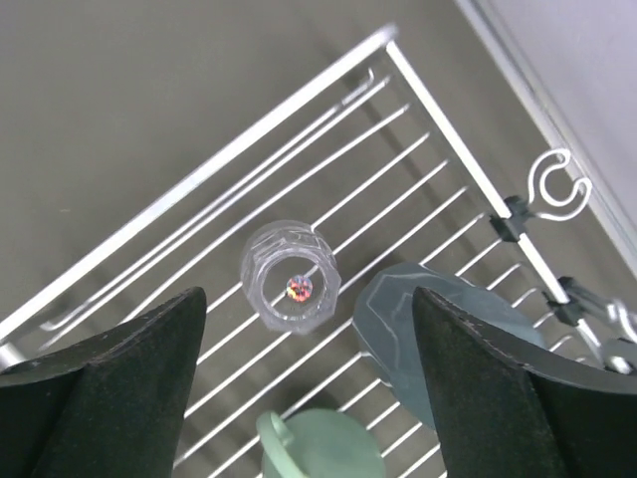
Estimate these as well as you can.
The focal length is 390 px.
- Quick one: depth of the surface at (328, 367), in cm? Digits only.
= 32.1
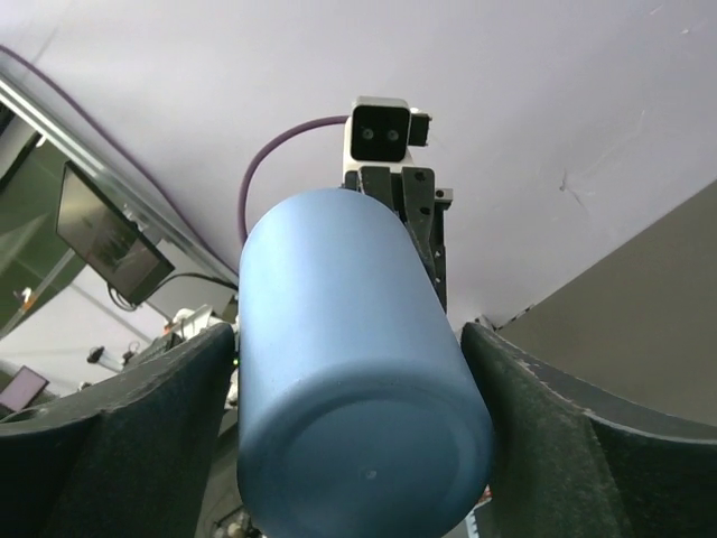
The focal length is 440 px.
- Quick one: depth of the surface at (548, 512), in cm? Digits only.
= 8.7
